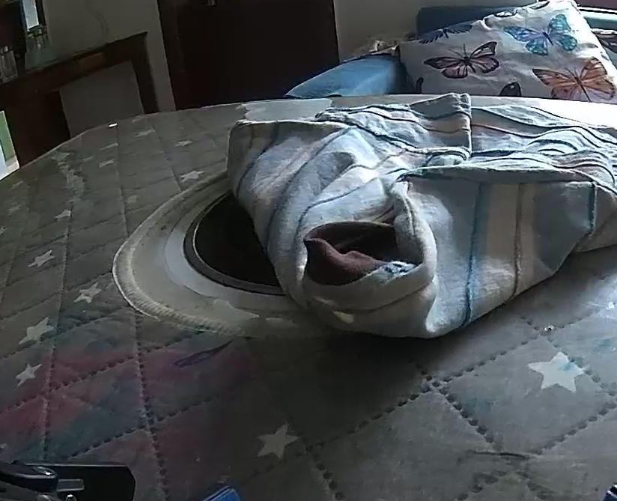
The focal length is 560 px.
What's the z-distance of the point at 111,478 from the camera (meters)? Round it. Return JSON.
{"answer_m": 0.17}
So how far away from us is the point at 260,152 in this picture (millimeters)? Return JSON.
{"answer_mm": 448}
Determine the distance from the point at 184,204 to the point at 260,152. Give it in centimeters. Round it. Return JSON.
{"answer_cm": 8}
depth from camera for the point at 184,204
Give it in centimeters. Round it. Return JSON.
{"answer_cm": 46}
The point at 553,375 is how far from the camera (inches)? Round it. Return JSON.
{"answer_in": 8}
